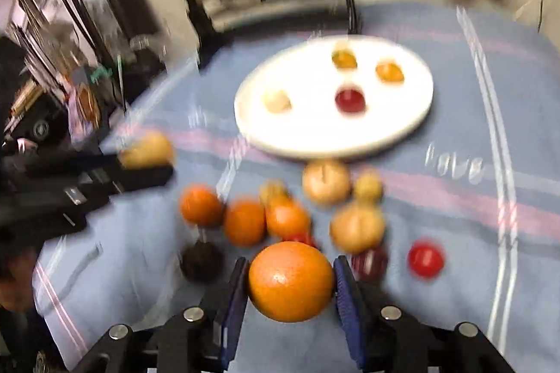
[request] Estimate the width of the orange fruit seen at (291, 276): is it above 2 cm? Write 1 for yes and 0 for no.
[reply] 1
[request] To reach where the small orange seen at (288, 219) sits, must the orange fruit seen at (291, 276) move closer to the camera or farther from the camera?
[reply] farther
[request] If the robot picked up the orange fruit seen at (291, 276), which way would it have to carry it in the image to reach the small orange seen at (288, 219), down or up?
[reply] up
